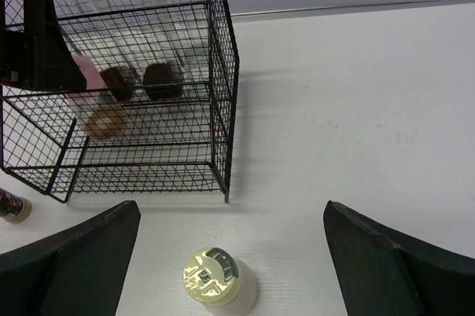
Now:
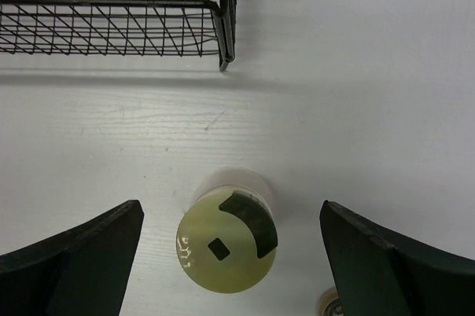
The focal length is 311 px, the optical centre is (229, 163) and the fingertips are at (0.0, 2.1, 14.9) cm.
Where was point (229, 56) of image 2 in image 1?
[224, 190]
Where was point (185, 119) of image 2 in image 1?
[202, 232]
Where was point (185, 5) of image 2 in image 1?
[192, 164]
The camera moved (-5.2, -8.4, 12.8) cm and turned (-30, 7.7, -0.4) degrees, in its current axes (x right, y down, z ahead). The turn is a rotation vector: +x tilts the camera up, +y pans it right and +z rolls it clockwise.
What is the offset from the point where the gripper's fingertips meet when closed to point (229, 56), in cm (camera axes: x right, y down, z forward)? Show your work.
In image 1: (224, 190)
Lens distortion: small
Corrected for the turn = (224, 190) rotated by (30, -7.7, 0.4) degrees = (179, 17)
Disparity in x = 179 - 229 = -50 px
Pixels from centre = 179 - 229 = -50 px
Depth = (focal length × move right - pixels from centre × move ahead) / disparity = (311 × (-5.2) - (-50) × 12.8) / (-50) = (-1617.2 - (-640)) / (-50) = -977.2 / (-50) = 19.5 cm
Right of the camera = (x - centre x) × depth / focal length = (229 - 229) × 19.5 / 311 = 0.0 cm
Down from the camera = (y - centre y) × depth / focal length = (56 - 163) × 19.5 / 311 = -6.7 cm
From the fingertips = (right, down, depth) - fingertips = (0.0, -6.7, 19.5) - (0.0, 2.1, 14.9) = (0.0, -8.8, 4.6) cm
Between the fingers? no
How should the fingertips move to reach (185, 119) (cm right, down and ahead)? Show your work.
In image 1: (202, 232)
Lens distortion: small
Corrected for the turn = (202, 232) rotated by (30, -7.7, 0.4) degrees = (157, 64)
Disparity in y = 64 - 119 = -55 px
Pixels from centre = 64 - 163 = -99 px
Depth = (focal length × move down - pixels from centre × move ahead) / disparity = (311 × (-8.4) - (-99) × 12.8) / (-55) = (-2612.4 - (-1267.2)) / (-55) = -1345.2 / (-55) = 24.5 cm
Right of the camera = (x - centre x) × depth / focal length = (185 - 229) × 24.5 / 311 = -3.5 cm
Down from the camera = (y - centre y) × depth / focal length = (119 - 163) × 24.5 / 311 = -3.5 cm
From the fingertips = (right, down, depth) - fingertips = (-3.5, -3.5, 24.5) - (0.0, 2.1, 14.9) = (-3.5, -5.6, 9.6) cm
Between the fingers? no
